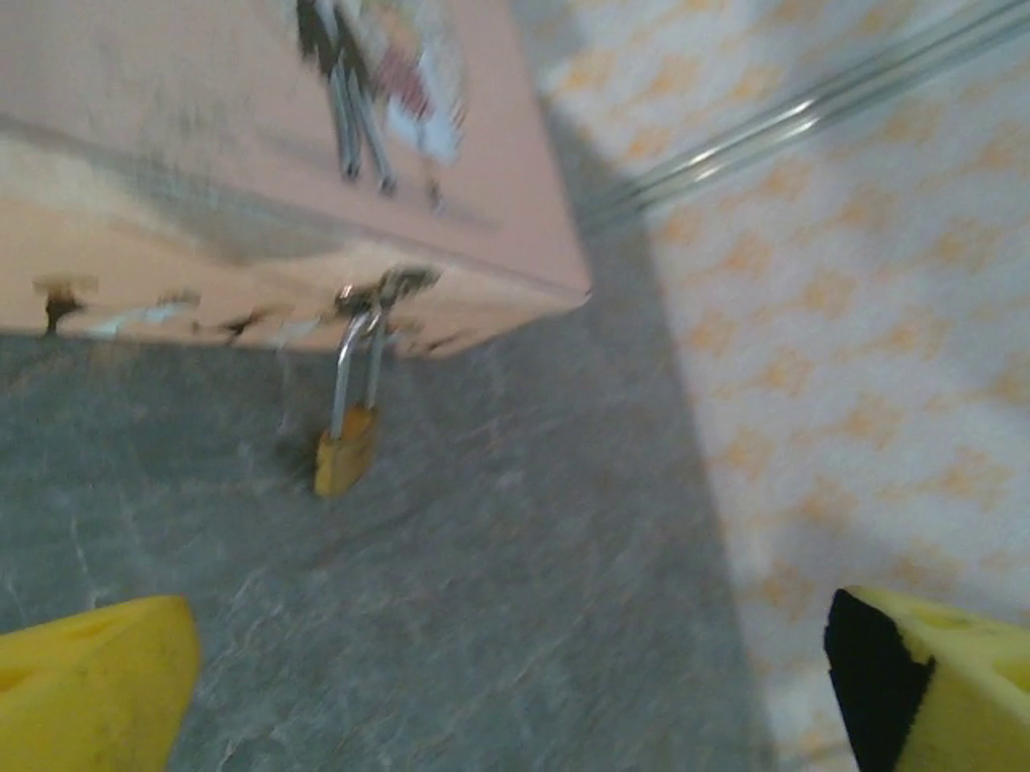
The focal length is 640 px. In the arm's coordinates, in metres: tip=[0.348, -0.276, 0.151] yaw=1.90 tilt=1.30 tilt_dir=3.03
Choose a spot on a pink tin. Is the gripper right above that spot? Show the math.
Pink tin: at (243, 145)
Going straight down, the gripper lands at: (69, 698)
Gap right in the image ≈ -0.043 m, after correcting for the viewing angle (in raw pixels, the point is right of the landing spot)
Gap up in the image ≈ 0.103 m
Image right, in the arm's axes = (cos(yaw), sin(yaw)) = (cos(1.90), sin(1.90)) = (-0.323, 0.946)
Image up, in the arm's axes = (-sin(yaw), cos(yaw)) = (-0.946, -0.323)
Move = gap right · image right + gap up · image up = -0.043 · (-0.323, 0.946) + 0.103 · (-0.946, -0.323) = (-0.084, -0.074) m
New position = tip + move = (0.348, -0.276) + (-0.084, -0.074) = (0.264, -0.350) m
Length of the move = √((-0.084)² + (-0.074)²) = 0.112 m
Lined up (within 0.02 m)? 0.112 ≥ 0.02, so no
